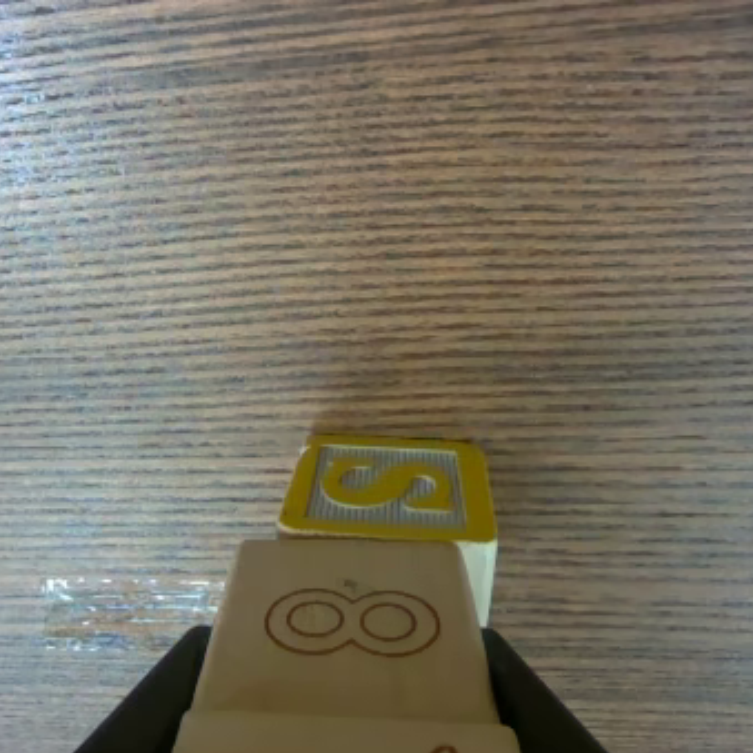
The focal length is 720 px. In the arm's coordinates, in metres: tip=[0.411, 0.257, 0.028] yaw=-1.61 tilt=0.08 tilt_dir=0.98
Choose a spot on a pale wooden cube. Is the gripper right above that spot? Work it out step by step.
Pale wooden cube: at (347, 640)
Going straight down, the gripper lands at: (359, 511)
Offset right in the picture: about 0.001 m
Offset up in the picture: about 0.013 m, ignoring height (the point only appears below the landing spot because of the viewpoint)
Picture right, in the arm's axes = (cos(yaw), sin(yaw)) = (cos(-1.61), sin(-1.61)) = (-0.039, -0.999)
Picture up, in the arm's axes = (-sin(yaw), cos(yaw)) = (0.999, -0.039)
Move = offset right * picture right + offset up * picture up = 0.001 * (-0.039, -0.999) + 0.013 * (0.999, -0.039) = (0.013, -0.002) m
Target = tip + move = (0.411, 0.257) + (0.013, -0.002) = (0.424, 0.255) m
Distance to move = sqrt(0.013^2 + (-0.002)^2) = 0.013 m
Lined up (within 0.02 m)? 0.013 < 0.02, so yes
